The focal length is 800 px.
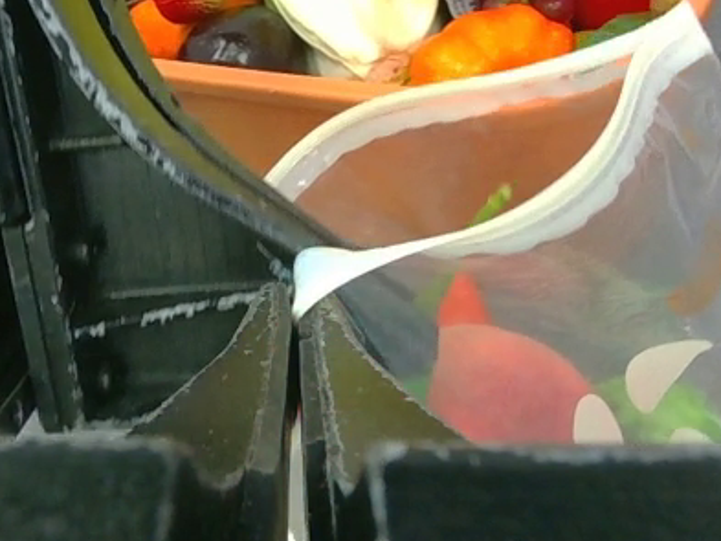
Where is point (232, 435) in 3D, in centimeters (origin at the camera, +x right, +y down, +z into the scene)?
(-1.3, 1.7, 8.1)

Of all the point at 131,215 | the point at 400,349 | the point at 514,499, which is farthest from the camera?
the point at 131,215

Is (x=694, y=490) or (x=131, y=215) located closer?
(x=694, y=490)

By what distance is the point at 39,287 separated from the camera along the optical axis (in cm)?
15.5

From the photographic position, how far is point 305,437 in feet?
0.27

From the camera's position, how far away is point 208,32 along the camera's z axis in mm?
370

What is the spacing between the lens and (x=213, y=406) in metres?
0.09

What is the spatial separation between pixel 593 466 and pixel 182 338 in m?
0.14

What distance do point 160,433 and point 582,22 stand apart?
14.21 inches

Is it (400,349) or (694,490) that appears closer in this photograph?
(694,490)

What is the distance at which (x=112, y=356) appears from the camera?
16.9 cm

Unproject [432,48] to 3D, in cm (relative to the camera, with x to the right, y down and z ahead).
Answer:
(3.0, -9.6, 33.9)

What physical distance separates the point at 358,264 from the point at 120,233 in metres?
0.06

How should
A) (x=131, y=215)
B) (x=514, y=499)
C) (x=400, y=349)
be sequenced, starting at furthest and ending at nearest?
1. (x=131, y=215)
2. (x=400, y=349)
3. (x=514, y=499)

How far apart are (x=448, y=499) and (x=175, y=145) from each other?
13.3cm

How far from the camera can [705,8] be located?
0.28 m

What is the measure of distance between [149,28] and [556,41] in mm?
211

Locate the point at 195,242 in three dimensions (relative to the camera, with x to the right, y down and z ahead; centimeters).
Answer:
(-3.5, -0.6, 16.4)

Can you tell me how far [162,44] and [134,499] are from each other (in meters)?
0.40

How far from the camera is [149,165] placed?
15.7 cm

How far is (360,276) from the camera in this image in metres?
0.13

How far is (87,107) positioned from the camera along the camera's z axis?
15.2 centimetres
